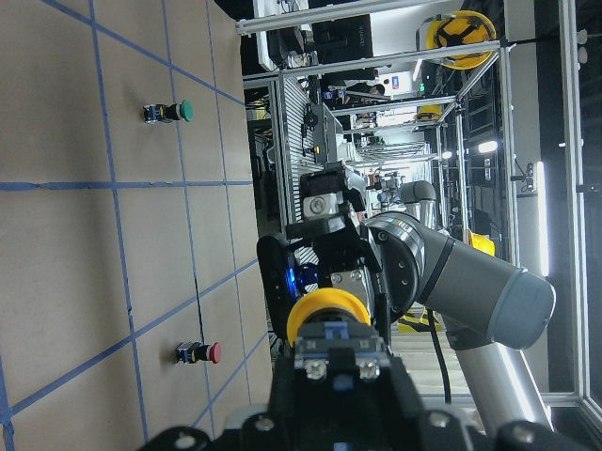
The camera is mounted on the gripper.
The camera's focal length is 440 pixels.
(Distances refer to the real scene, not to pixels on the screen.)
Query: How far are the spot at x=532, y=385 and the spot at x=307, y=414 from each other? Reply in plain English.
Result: About 47.7 cm.
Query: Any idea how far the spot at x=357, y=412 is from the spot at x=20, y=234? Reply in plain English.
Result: I get 49.9 cm.
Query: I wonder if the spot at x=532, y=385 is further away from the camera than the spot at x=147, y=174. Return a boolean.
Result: false
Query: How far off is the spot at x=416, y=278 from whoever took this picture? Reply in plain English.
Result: Approximately 29.9 cm.
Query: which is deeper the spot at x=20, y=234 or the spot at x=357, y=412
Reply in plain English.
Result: The spot at x=20, y=234 is the farther one.
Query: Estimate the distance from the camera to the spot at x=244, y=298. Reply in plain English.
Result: Looks like 121.1 cm.
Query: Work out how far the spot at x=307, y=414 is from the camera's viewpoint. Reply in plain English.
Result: It's roughly 12.6 cm from the lens.
